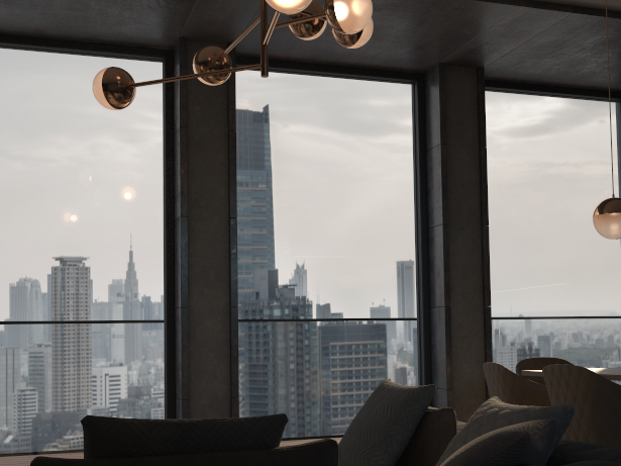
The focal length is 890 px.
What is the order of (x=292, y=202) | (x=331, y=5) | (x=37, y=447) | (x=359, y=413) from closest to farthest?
(x=331, y=5), (x=359, y=413), (x=37, y=447), (x=292, y=202)

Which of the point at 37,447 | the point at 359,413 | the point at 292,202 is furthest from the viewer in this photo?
the point at 292,202

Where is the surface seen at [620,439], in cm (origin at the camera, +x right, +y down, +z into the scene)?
(138, 91, 386)

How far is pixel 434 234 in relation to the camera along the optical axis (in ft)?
21.8

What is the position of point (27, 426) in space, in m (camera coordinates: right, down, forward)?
(-1.82, 1.25, 5.78)

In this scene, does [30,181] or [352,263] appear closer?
[30,181]

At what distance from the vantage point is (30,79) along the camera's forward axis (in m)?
6.06

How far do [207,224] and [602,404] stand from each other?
3033mm

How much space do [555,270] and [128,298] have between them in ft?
11.0

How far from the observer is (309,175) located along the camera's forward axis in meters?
6.56

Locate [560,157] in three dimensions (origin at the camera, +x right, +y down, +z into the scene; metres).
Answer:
(2.04, -0.62, 7.23)

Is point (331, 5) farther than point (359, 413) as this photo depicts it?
No

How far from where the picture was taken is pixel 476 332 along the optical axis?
652 centimetres

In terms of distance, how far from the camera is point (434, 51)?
6.39m

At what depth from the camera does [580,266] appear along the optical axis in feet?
23.5

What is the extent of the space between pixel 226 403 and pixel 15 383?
4.45ft

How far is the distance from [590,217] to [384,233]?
1836mm

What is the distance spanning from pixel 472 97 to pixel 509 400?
2927 millimetres

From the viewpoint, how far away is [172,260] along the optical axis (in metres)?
6.14

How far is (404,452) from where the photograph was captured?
367 centimetres

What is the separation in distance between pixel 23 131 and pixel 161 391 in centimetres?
194

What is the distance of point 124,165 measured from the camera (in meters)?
6.17

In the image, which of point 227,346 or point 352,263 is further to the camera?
point 352,263
